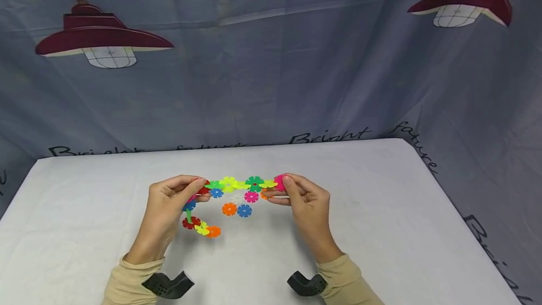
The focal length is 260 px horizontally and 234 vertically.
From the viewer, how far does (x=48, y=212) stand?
54.0 centimetres

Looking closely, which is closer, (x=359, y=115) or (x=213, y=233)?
(x=213, y=233)

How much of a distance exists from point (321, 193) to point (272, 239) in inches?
7.63

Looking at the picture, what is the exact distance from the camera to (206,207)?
22.94 inches

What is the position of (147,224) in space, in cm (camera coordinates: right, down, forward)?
(-18.4, 12.0, 37.9)

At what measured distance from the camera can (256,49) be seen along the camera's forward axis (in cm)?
43.8

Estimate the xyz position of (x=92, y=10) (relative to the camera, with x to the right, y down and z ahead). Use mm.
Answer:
(-249, -220, 330)

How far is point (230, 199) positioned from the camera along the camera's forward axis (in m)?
0.597

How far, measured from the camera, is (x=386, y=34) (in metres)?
0.499

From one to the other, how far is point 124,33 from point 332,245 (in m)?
0.486

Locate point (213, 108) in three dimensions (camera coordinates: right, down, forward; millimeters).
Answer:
(-124, -105, 540)

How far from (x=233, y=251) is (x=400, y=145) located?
546 millimetres

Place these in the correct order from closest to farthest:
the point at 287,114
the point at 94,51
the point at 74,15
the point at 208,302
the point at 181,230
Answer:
the point at 74,15, the point at 94,51, the point at 208,302, the point at 181,230, the point at 287,114

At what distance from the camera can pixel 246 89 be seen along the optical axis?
507 millimetres

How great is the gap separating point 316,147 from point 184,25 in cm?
48.3

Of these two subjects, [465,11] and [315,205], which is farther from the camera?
[465,11]

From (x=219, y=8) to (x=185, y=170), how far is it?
1.413ft

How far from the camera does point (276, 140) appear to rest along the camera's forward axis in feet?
2.264

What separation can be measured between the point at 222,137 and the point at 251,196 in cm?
17.8

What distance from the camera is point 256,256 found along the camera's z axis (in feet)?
1.730

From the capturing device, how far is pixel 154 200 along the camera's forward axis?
0.399 metres

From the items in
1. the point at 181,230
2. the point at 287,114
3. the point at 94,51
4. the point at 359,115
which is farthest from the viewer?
the point at 359,115
